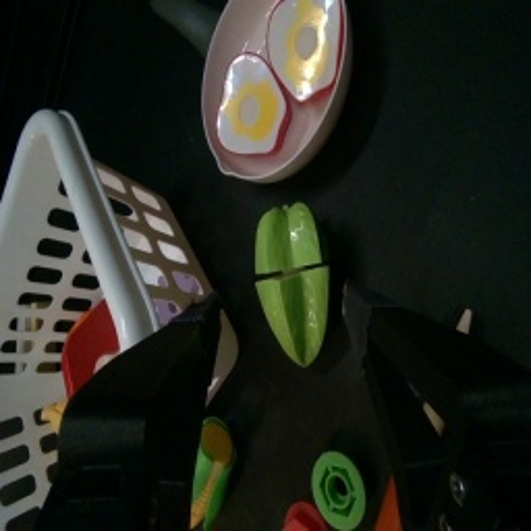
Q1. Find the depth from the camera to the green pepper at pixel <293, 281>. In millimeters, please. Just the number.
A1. 201

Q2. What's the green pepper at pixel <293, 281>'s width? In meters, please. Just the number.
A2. 0.047

